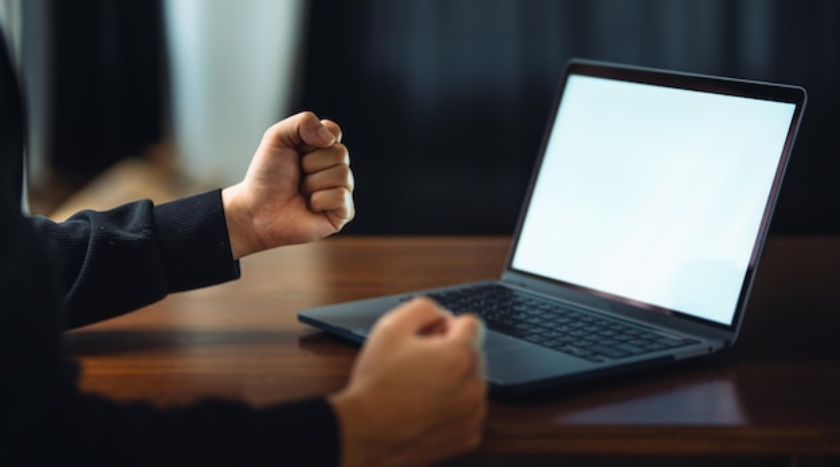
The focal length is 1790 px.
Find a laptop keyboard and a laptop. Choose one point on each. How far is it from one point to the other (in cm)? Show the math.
Laptop keyboard: pixel (556, 325), depth ≈ 142.1 cm
Laptop: pixel (624, 228), depth ≈ 151.4 cm
Difference across the image ≈ 10.0 cm
Depth difference = 151.4 − 142.1 = 9.3 cm
Straight-line distance = √(difference across the image² + depth difference²) = √(10.0² + 9.3²) = 13.7 cm
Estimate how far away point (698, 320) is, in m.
1.409
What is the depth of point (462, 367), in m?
1.184
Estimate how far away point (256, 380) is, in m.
1.337
